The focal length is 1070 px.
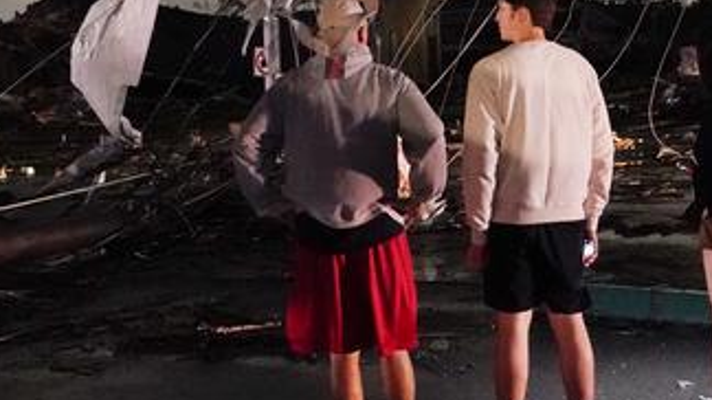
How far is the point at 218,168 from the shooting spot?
12.1 meters

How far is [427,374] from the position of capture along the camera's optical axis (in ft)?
19.2

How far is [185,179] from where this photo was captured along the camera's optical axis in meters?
11.8

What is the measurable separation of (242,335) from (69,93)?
101 feet

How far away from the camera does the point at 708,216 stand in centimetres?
429

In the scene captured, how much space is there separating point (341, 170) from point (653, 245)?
6.80 m

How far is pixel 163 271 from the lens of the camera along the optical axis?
32.1 feet

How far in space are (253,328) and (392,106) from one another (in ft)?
11.2

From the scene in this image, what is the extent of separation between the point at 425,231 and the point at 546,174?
7509mm

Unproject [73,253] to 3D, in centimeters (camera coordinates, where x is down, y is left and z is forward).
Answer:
(50, 270, 1070)

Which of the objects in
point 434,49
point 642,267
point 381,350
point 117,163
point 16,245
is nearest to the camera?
point 381,350

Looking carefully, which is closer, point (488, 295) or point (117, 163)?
point (488, 295)

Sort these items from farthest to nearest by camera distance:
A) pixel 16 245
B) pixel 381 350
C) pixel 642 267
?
pixel 16 245
pixel 642 267
pixel 381 350

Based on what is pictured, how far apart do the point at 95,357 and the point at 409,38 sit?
20.0ft

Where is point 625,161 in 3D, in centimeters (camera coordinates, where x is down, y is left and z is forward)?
(-67, -478, 1859)

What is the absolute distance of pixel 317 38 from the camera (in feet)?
13.1

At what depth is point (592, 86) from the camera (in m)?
4.19

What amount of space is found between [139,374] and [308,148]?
2789 mm

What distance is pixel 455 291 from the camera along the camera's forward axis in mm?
8133

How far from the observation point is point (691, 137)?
21.7m

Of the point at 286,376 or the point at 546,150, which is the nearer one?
the point at 546,150

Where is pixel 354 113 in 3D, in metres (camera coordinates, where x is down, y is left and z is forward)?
(-0.32, 0.00, 3.91)
